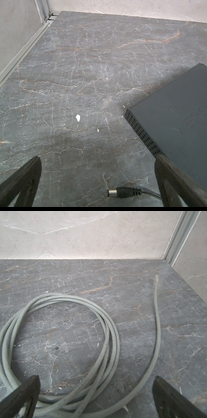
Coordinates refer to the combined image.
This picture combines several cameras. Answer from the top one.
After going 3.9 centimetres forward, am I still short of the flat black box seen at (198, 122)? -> Yes.
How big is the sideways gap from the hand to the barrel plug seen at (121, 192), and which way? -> Right: 2.5 centimetres.
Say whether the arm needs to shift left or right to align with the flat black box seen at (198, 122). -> Right.
